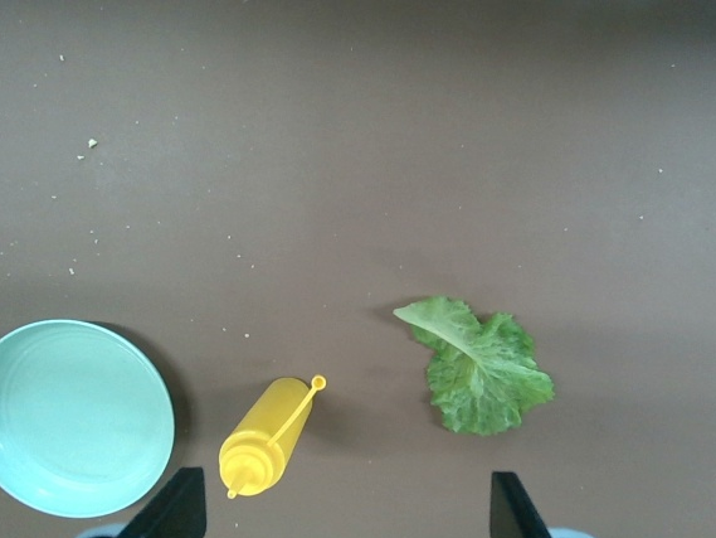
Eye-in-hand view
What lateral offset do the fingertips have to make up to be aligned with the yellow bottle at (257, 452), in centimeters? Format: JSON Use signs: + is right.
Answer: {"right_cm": -7.6}
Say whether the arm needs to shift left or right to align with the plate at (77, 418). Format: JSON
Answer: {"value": "left"}
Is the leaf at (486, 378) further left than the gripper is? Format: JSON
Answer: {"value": false}
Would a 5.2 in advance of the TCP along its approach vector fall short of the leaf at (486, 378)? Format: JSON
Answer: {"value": true}
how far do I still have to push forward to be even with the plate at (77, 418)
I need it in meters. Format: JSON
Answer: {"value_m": 0.313}
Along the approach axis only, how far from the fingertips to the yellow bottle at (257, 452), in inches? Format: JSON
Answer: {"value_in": 6.6}
